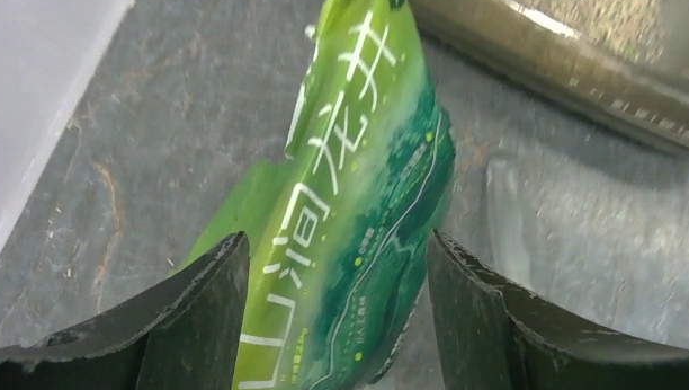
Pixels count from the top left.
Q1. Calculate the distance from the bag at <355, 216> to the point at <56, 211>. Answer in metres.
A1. ~0.371 m.

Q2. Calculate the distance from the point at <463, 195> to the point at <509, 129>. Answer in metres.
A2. ~0.071 m.

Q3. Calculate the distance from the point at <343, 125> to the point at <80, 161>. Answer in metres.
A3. ~0.372 m.

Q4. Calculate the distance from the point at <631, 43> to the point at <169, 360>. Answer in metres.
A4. ~0.446 m.

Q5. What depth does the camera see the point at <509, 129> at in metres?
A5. ~0.416 m.

